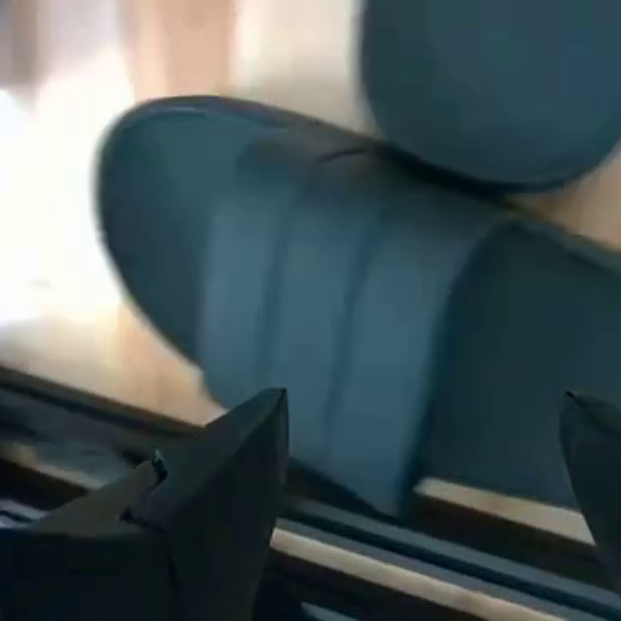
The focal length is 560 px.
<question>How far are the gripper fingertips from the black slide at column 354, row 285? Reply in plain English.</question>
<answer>The distance separating the black slide at column 354, row 285 from the fingertips is 4.7 centimetres.</answer>
